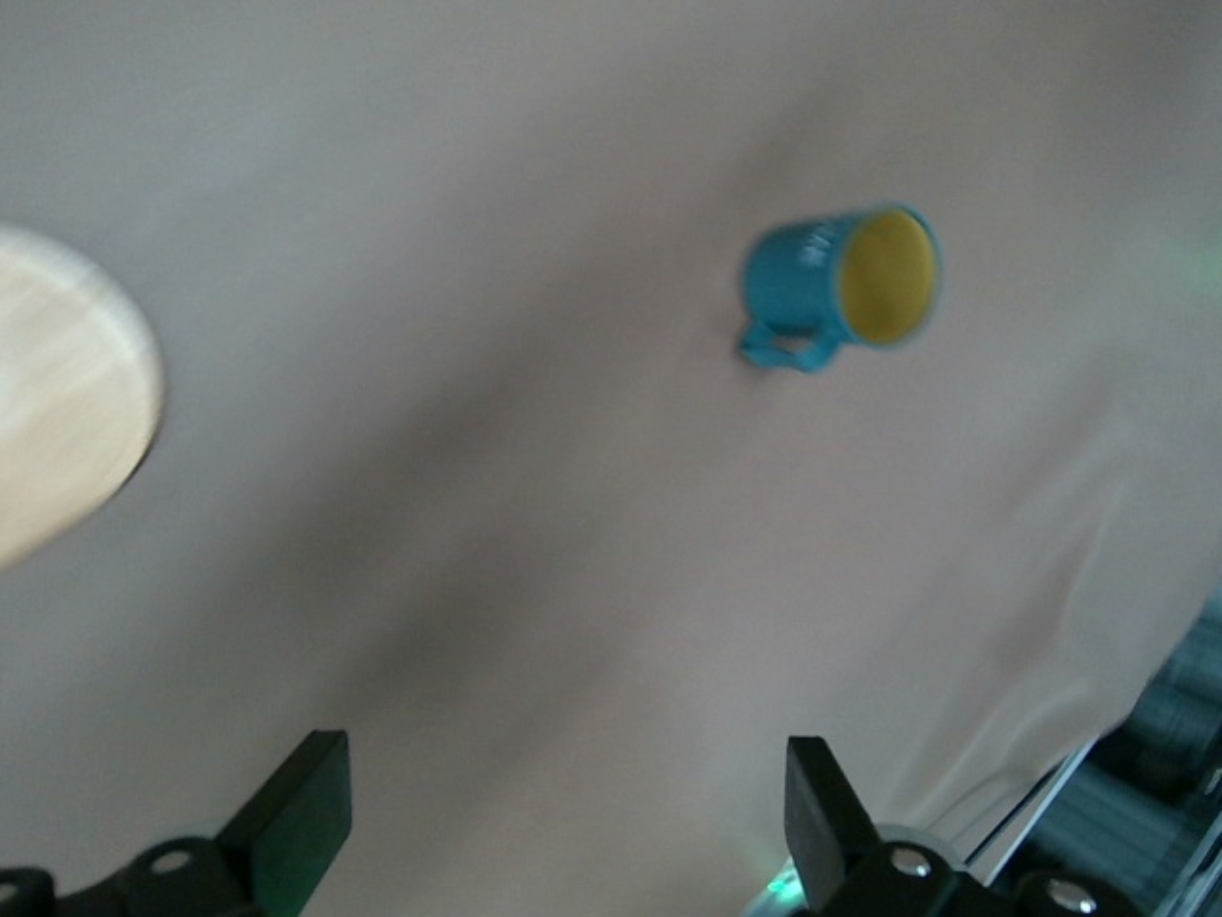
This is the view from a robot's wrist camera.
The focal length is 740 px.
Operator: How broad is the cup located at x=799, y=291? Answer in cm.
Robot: Probably around 7.6 cm.
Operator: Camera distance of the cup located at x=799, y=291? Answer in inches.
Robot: Roughly 16.9 in from the viewpoint.
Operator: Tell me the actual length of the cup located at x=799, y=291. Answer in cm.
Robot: Roughly 11.6 cm.
